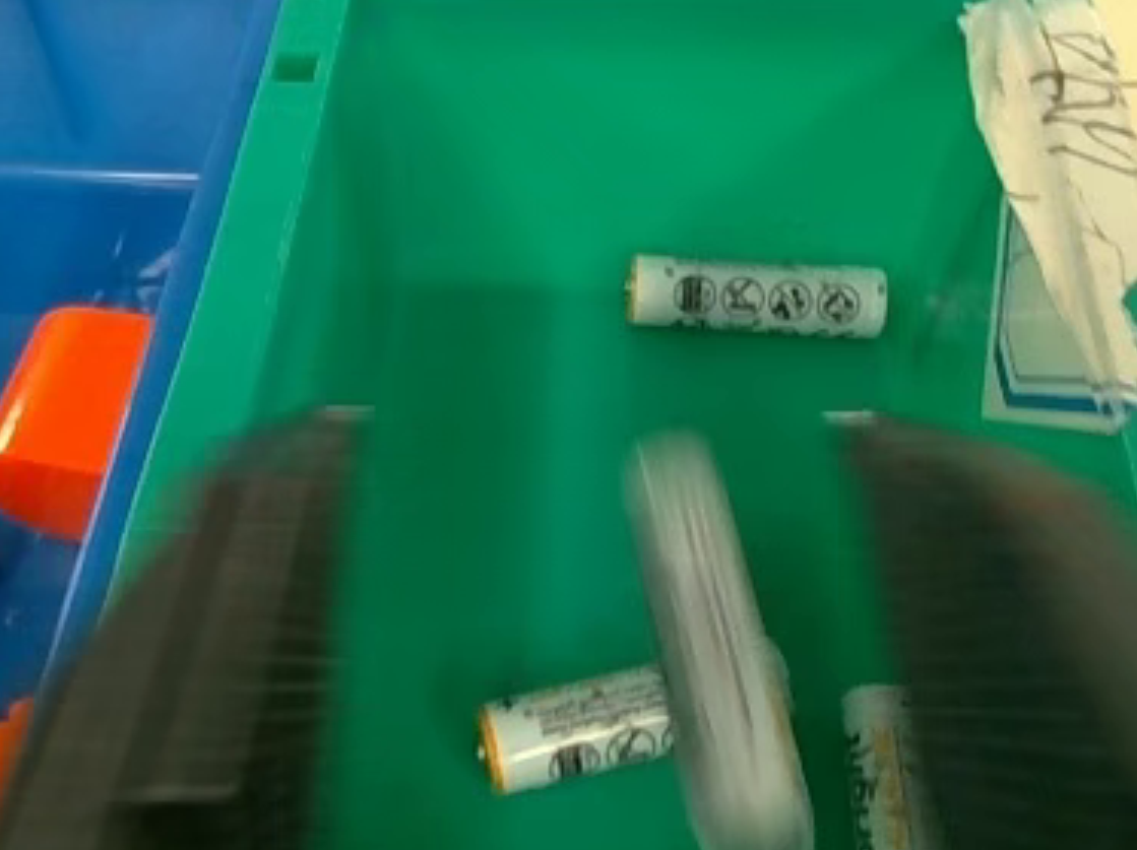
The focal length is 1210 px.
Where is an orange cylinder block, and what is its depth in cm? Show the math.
Pixel: (41, 455)
Endpoints: (18, 520), (95, 308)
Apparent span = √((95 - 18)² + (520 - 308)²) = 226 px
Actual span ≈ 4.3 cm
Distance from the camera = focal length · actual span / apparent span = 1210 · 4.3 / 226 = 23.0 cm
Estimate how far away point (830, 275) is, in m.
0.239
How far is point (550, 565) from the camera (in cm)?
22.3
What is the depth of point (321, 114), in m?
0.193
